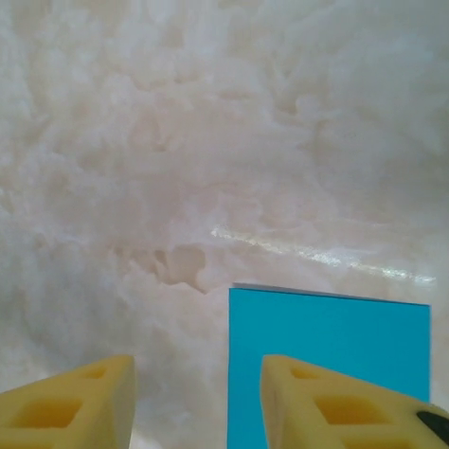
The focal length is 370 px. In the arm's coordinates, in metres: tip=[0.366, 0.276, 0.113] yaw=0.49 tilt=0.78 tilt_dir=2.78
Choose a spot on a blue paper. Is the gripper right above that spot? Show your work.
Blue paper: pixel (374, 341)
Where the gripper would land: (316, 321)
Error right in the image ≈ 0.025 m
Error up in the image ≈ -0.008 m
Image right, in the arm's axes = (cos(yaw), sin(yaw)) = (cos(0.49), sin(0.49)) = (0.882, 0.471)
Image up, in the arm's axes = (-sin(yaw), cos(yaw)) = (-0.471, 0.882)
Move = error right * image right + error up * image up = 0.025 * (0.882, 0.471) + (-0.008) * (-0.471, 0.882) = (0.026, 0.005) m
New position = tip + move = (0.366, 0.276) + (0.026, 0.005) = (0.392, 0.281) m
Length of the move = sqrt(0.026^2 + 0.005^2) = 0.026 m
Lined up (within 0.02 m)? 0.026 >= 0.02, so no
